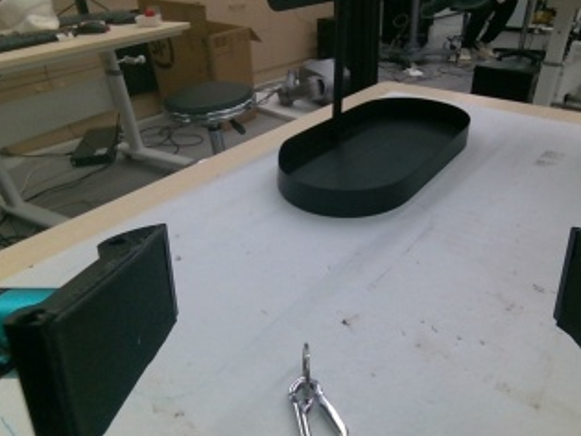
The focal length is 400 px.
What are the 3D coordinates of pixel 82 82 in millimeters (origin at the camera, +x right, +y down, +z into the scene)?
(-890, -583, 1796)

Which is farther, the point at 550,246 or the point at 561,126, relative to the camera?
the point at 561,126

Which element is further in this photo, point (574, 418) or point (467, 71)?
point (467, 71)

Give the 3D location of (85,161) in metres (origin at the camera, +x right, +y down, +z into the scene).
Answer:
(-1.032, -0.285, 2.120)

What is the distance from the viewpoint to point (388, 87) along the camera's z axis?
77.8cm

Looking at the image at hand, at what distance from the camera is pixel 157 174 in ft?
6.52

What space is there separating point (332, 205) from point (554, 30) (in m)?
1.95

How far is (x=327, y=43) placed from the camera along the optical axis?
3155mm

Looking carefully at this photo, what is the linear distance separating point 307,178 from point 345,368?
24.4cm

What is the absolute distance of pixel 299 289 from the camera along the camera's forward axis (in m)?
0.30

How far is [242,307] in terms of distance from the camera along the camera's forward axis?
290 mm

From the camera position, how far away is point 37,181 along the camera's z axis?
202.3 centimetres

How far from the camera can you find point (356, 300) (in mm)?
285

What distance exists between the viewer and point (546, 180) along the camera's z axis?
0.41 metres

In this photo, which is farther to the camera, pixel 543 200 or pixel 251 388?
pixel 543 200

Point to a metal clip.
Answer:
(329, 411)

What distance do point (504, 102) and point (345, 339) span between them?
0.60 m

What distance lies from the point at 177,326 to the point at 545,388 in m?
0.23
